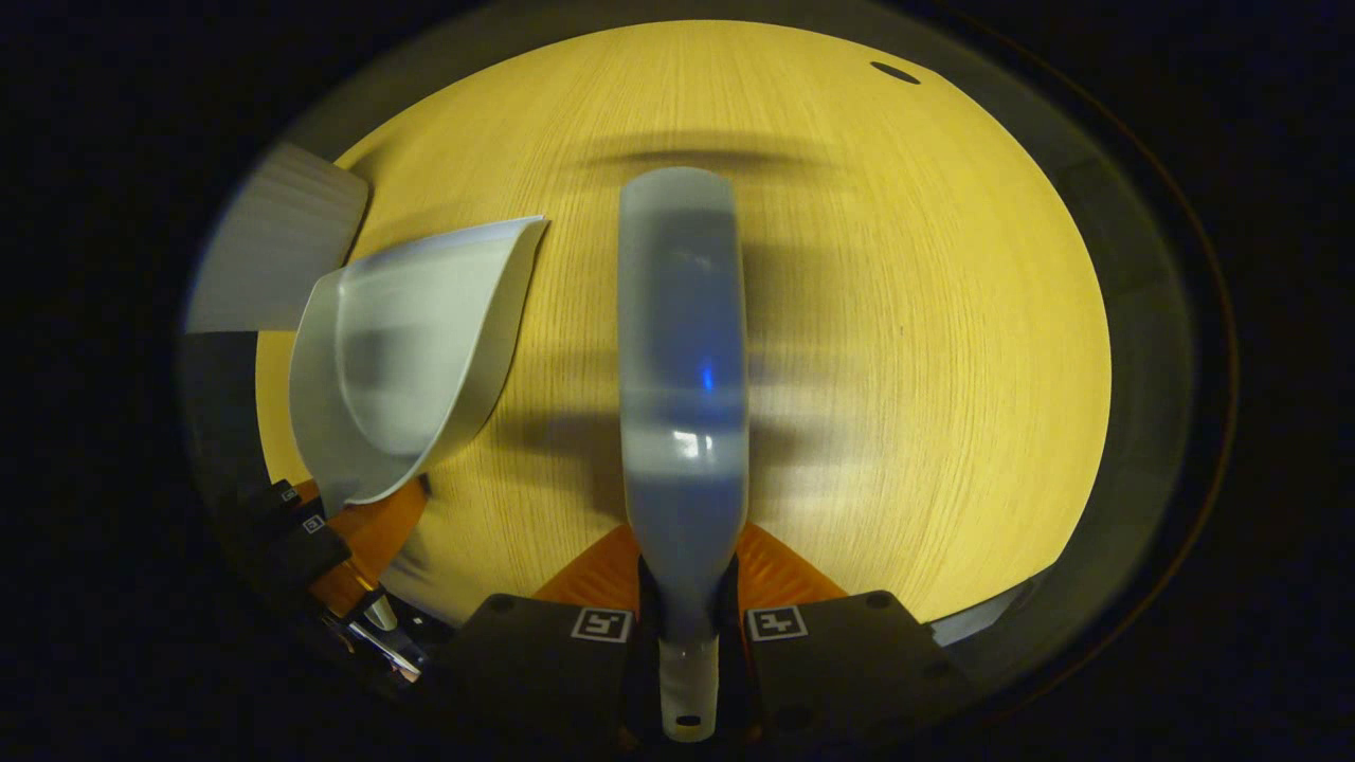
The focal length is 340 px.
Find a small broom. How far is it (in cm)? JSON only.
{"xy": [683, 360], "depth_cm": 8.9}
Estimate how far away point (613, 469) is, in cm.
15.3
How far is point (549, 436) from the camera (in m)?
0.153
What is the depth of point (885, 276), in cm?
13.7
